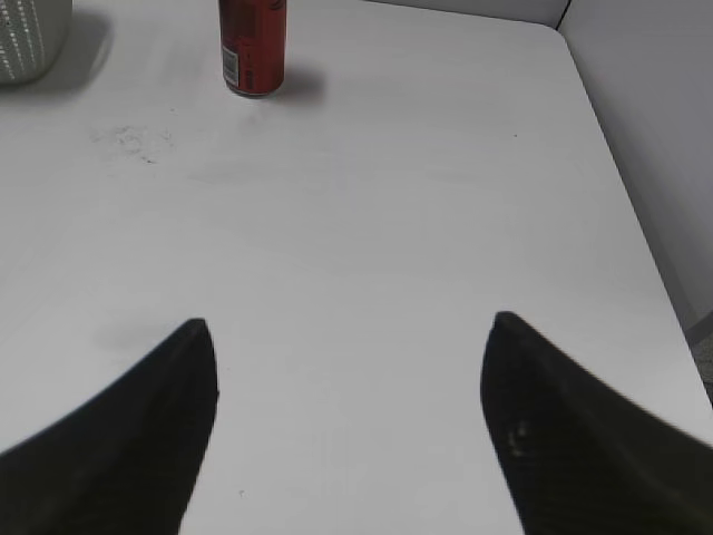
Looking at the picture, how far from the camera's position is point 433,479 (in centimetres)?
31.3

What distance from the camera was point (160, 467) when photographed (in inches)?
3.50

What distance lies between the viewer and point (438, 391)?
34.7 cm

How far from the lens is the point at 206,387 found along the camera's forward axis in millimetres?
111

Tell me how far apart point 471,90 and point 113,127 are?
335 millimetres

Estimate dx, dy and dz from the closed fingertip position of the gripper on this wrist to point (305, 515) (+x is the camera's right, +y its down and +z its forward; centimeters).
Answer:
(-2.7, 11.7, 17.2)

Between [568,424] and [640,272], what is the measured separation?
400 millimetres

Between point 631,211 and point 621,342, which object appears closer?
point 621,342

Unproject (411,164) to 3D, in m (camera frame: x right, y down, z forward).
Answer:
(0.046, -0.072, 0.473)

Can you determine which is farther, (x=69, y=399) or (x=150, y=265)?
(x=150, y=265)

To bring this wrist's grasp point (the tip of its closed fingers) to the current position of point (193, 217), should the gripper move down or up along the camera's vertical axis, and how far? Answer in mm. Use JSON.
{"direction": "up", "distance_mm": 47}

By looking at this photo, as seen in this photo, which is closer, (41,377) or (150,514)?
(150,514)

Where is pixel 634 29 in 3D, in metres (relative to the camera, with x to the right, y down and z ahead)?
(0.264, -0.208, 0.528)

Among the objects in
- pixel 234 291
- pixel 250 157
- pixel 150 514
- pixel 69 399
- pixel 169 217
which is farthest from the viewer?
pixel 250 157

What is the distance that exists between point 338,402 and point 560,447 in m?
0.260

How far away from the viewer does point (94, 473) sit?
2.64 inches

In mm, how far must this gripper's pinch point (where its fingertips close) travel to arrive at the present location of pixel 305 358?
234

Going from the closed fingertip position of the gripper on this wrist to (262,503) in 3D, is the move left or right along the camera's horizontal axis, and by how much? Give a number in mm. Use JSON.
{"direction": "left", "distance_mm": 50}

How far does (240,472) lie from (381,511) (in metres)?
0.080

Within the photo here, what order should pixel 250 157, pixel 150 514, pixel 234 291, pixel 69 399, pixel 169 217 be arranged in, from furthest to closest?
pixel 250 157 > pixel 169 217 > pixel 234 291 > pixel 69 399 > pixel 150 514

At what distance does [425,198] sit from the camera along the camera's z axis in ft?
1.472

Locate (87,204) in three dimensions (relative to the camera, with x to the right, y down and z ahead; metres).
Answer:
(-0.197, -0.031, 0.399)

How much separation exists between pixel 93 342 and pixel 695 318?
0.448 metres

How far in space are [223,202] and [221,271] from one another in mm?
65

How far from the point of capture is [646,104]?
512 millimetres

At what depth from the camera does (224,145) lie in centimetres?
45.4

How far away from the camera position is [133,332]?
34.3cm
